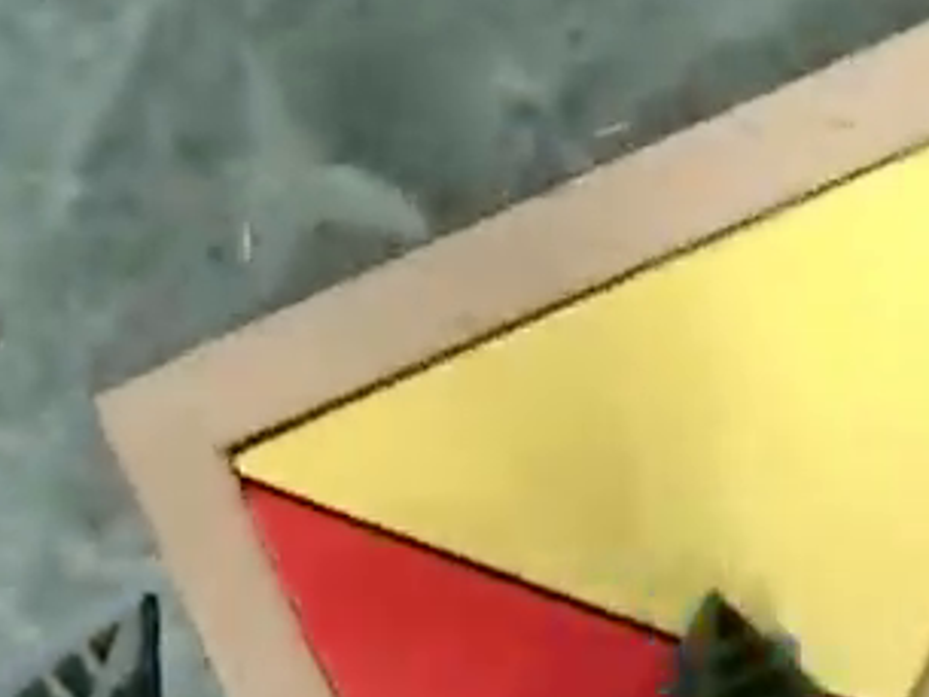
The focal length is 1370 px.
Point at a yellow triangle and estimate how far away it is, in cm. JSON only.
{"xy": [784, 421], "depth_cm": 12.9}
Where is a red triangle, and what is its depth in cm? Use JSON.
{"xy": [491, 695], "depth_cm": 13.5}
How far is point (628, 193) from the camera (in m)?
0.126
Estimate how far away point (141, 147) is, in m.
0.139
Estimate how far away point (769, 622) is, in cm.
13.2
